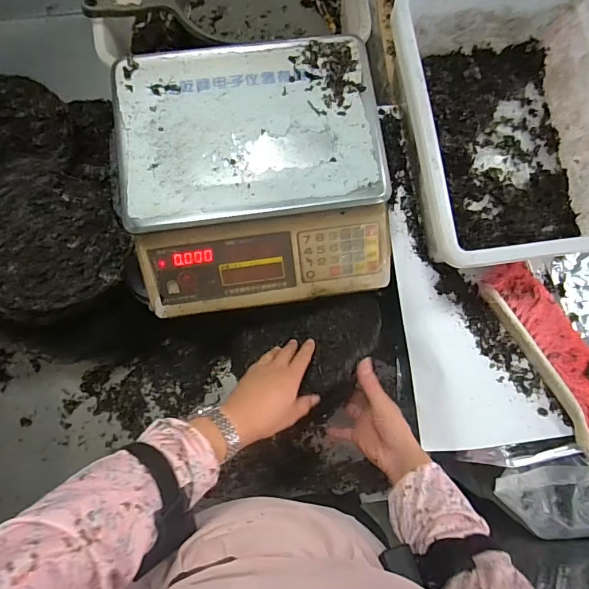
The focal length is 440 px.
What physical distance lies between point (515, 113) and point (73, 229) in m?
0.659

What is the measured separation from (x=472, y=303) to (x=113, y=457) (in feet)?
1.598

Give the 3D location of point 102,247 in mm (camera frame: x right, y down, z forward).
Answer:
(-253, -62, 587)

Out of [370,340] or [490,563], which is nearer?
[490,563]

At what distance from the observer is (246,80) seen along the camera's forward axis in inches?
22.01

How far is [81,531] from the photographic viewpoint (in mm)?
301

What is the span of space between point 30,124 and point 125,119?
11.42 inches

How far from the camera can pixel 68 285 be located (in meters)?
0.564

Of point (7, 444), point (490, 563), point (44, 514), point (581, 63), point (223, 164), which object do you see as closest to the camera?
point (44, 514)

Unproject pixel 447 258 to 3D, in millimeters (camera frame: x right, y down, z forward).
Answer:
(184, -43, 516)

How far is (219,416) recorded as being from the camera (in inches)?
17.86

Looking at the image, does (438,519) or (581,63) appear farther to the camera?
(581,63)

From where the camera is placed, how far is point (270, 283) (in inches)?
23.64

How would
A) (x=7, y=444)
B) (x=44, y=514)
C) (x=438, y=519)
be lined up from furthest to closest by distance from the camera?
(x=7, y=444), (x=438, y=519), (x=44, y=514)

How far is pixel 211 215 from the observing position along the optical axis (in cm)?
53.2

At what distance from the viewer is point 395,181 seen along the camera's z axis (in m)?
0.644

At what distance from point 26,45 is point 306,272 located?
0.797 meters

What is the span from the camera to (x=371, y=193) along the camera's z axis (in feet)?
1.762

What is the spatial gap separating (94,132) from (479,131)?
650 mm

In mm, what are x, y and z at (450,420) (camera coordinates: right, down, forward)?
(216, 174, 594)

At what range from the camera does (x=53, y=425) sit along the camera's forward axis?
0.763 m

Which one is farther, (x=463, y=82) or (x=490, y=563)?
(x=463, y=82)

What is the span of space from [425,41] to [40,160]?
557 mm
